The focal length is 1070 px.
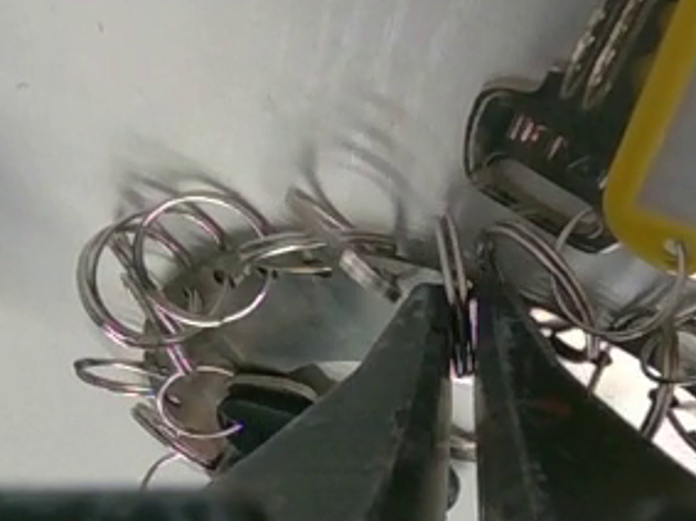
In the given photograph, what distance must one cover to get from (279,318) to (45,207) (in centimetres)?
5.0

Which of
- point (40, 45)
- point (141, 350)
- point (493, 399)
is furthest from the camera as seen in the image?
point (141, 350)

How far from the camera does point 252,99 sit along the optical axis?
14.9 centimetres

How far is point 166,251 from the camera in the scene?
189 millimetres

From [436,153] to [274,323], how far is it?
2.39 inches

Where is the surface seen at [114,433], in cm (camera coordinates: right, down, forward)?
(-5.6, 4.2, 27.3)

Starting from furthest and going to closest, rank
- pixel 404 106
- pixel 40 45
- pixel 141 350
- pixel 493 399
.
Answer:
pixel 141 350 → pixel 40 45 → pixel 404 106 → pixel 493 399

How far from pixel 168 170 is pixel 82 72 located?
20 millimetres

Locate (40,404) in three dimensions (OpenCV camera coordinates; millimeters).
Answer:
(-76, 36, 282)

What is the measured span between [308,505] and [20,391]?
22.4cm

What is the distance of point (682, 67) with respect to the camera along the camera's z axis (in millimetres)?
102

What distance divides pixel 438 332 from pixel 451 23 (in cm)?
3.6

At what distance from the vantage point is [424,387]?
102 millimetres

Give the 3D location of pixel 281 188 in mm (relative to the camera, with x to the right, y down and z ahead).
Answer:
(-9, -11, 162)

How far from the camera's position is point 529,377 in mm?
103

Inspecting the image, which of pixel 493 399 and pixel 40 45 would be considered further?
pixel 40 45

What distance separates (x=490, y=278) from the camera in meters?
0.139

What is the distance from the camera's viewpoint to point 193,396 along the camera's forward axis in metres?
0.216

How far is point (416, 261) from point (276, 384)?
0.052 m

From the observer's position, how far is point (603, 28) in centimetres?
10.8

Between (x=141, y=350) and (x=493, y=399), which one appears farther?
(x=141, y=350)

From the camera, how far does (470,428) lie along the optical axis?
0.330 feet
